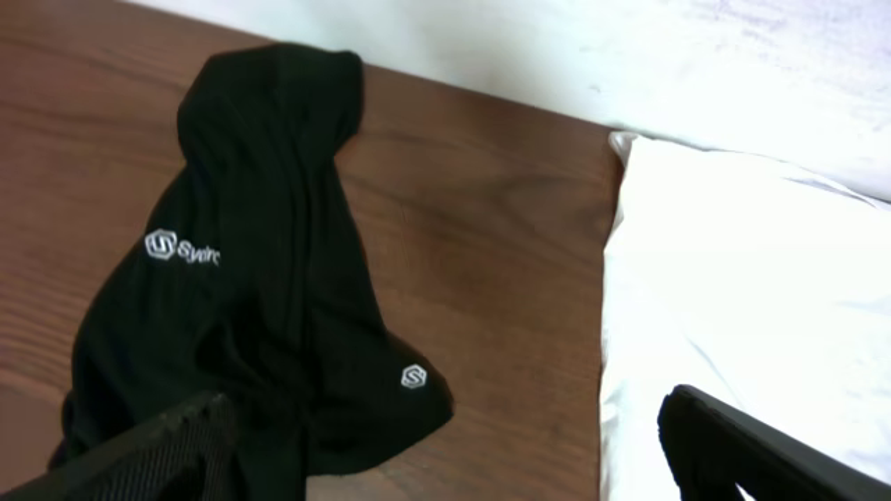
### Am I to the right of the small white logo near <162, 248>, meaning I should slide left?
Yes.

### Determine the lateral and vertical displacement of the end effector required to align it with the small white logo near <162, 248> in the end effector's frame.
Left: 222 mm / down: 79 mm.

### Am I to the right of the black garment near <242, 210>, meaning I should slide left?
Yes.

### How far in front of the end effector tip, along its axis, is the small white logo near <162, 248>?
About 242 mm.

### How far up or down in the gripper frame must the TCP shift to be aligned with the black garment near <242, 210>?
Down: 57 mm.

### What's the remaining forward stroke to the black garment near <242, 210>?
About 264 mm.

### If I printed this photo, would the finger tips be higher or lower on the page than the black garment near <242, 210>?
Lower.

